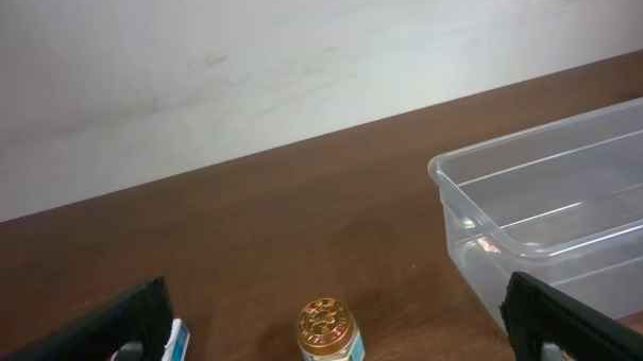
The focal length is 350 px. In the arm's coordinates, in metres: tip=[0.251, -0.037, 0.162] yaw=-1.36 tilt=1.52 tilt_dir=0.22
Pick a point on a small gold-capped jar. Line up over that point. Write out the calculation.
Small gold-capped jar: pixel (330, 338)
Going straight down, the gripper lands: below the picture
Error right in the picture ≈ -0.029 m
Error up in the picture ≈ 0.071 m
Picture right, in the arm's axes = (cos(yaw), sin(yaw)) = (cos(-1.36), sin(-1.36)) = (0.209, -0.978)
Picture up, in the arm's axes = (-sin(yaw), cos(yaw)) = (0.978, 0.209)
Move = error right × picture right + error up × picture up = -0.029 × (0.209, -0.978) + 0.071 × (0.978, 0.209) = (0.063, 0.043) m
New position = tip + move = (0.251, -0.037) + (0.063, 0.043) = (0.314, 0.006) m
Distance to move = √(0.063² + 0.043²) = 0.076 m
Lined up before moving (within 0.02 m)? 0.076 ≥ 0.02, so no
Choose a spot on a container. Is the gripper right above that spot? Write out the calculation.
Container: pixel (560, 191)
Going straight down, the gripper lands: below the picture
Error right in the picture ≈ 0.192 m
Error up in the picture ≈ 0.220 m
Picture right, in the arm's axes = (cos(yaw), sin(yaw)) = (cos(-1.36), sin(-1.36)) = (0.209, -0.978)
Picture up, in the arm's axes = (-sin(yaw), cos(yaw)) = (0.978, 0.209)
Move = error right × picture right + error up × picture up = 0.192 × (0.209, -0.978) + 0.220 × (0.978, 0.209) = (0.255, -0.142) m
New position = tip + move = (0.251, -0.037) + (0.255, -0.142) = (0.506, -0.179) m
Distance to move = √(0.255² + (-0.142)²) = 0.292 m
Lined up (within 0.02 m)? 0.292 ≥ 0.02, so no
